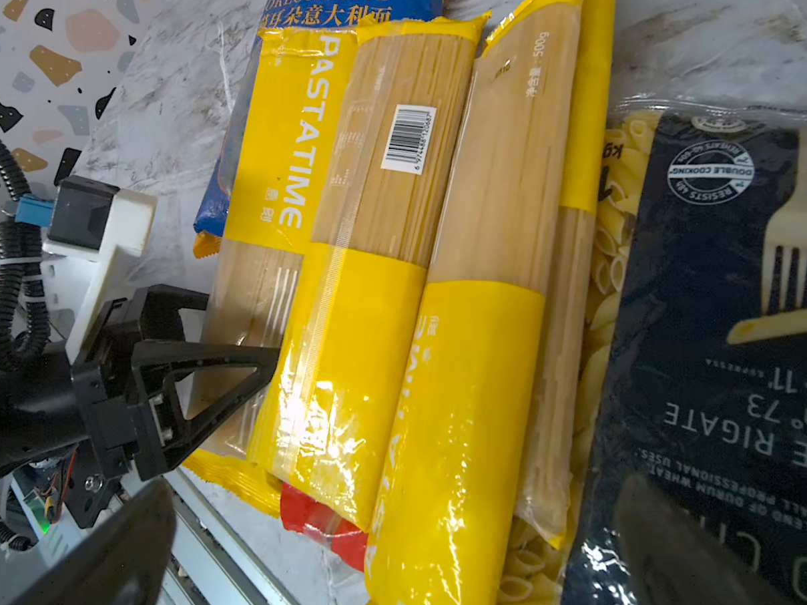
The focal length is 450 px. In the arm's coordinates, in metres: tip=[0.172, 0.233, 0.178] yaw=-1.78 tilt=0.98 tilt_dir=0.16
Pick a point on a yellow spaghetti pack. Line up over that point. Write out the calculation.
Yellow spaghetti pack: pixel (320, 439)
Going straight down, the gripper lands at: (508, 480)
Offset right in the image ≈ -0.102 m
Offset up in the image ≈ 0.016 m
Image right, in the arm's axes = (cos(yaw), sin(yaw)) = (cos(-1.78), sin(-1.78)) = (-0.208, -0.978)
Image up, in the arm's axes = (-sin(yaw), cos(yaw)) = (0.978, -0.208)
Move = offset right × image right + offset up × image up = -0.102 × (-0.208, -0.978) + 0.016 × (0.978, -0.208) = (0.037, 0.096) m
Target = tip + move = (0.172, 0.233) + (0.037, 0.096) = (0.209, 0.329) m
Length of the move = √(0.037² + 0.096²) = 0.103 m
Lined up before the move (within 0.02 m)? 0.103 ≥ 0.02, so no
